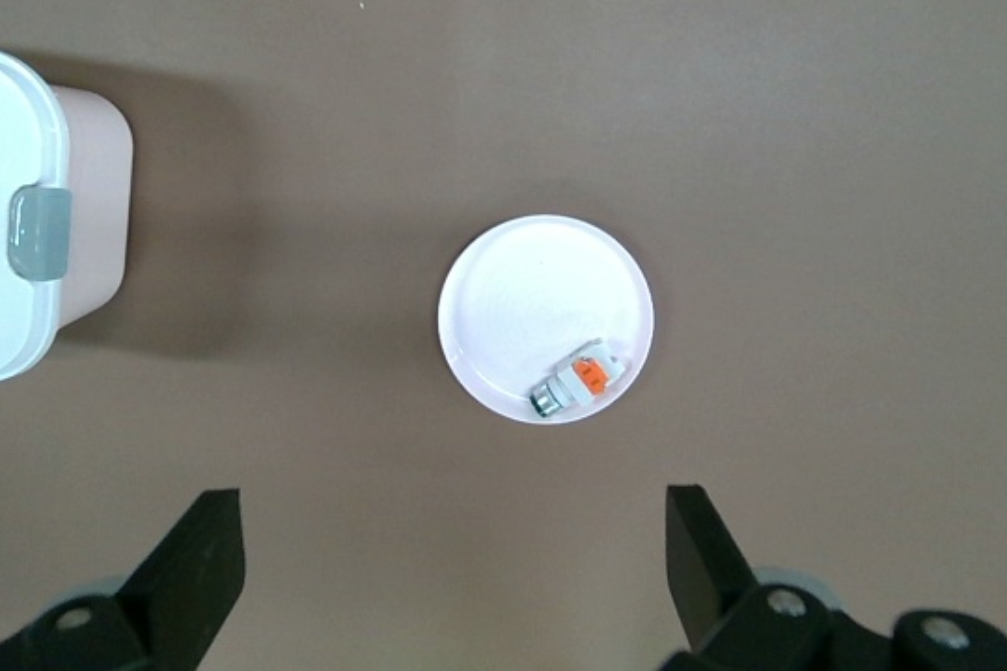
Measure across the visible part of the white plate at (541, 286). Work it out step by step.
Physical size ≈ 18.5 cm
Edge pixels: (439, 320), (653, 320)
Size in pixels = 653 − 439 = 214 px
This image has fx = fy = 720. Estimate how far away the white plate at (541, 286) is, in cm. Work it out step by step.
Distance from the camera = focal length × physical size / size in pixels = 720 × 18.5 / 214 = 62.2 cm
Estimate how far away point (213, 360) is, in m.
0.66
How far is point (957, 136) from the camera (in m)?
0.60
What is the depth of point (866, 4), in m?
0.59
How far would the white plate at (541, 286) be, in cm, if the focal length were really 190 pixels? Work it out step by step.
Distance from the camera = focal length × physical size / size in pixels = 190 × 18.5 / 214 = 16.4 cm
